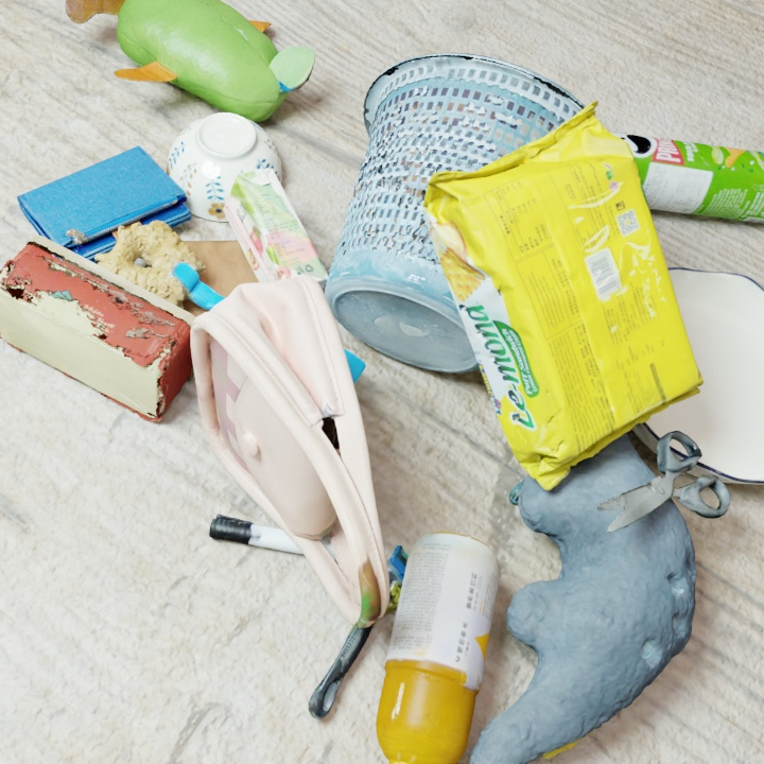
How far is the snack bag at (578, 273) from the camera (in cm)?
71.5
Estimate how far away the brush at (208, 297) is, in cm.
82.7
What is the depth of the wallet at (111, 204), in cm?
90.2
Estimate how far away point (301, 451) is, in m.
0.644
